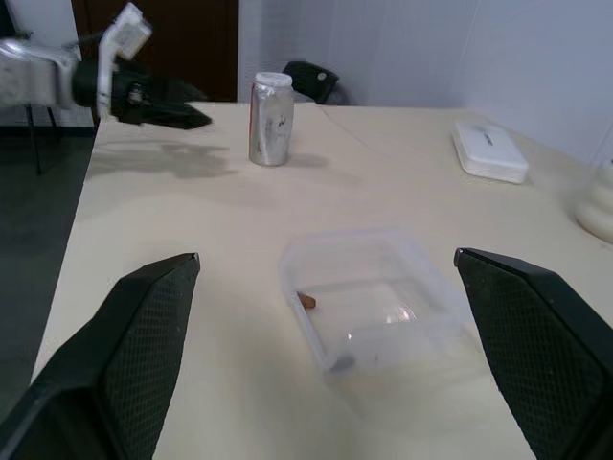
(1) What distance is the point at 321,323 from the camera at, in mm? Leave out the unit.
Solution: 272
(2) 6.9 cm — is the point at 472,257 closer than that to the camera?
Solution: Nope
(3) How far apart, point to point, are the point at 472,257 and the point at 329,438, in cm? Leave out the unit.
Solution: 16
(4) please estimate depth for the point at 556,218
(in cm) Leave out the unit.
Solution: 47
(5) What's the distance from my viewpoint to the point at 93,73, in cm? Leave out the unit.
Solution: 37
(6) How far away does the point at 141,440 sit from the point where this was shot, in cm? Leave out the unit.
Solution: 6
